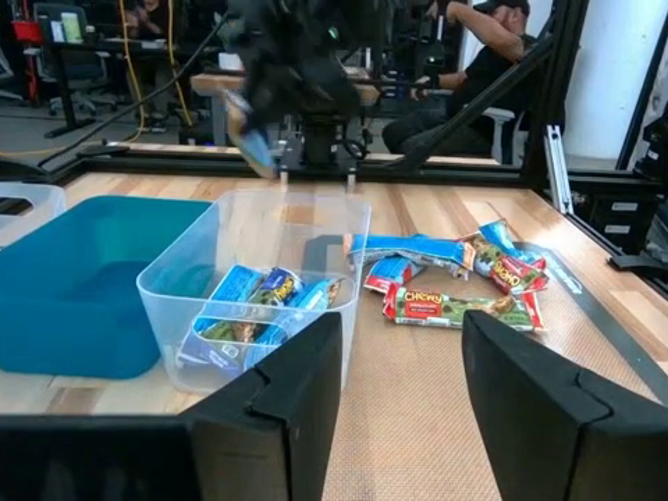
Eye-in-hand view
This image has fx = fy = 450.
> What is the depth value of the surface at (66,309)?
~0.29 m
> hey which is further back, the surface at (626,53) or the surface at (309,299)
the surface at (626,53)
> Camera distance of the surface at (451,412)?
~0.30 m
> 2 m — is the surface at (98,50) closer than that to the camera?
no
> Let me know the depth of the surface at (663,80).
~2.89 m
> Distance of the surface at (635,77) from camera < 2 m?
no
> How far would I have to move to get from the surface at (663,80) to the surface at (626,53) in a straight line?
~0.38 m
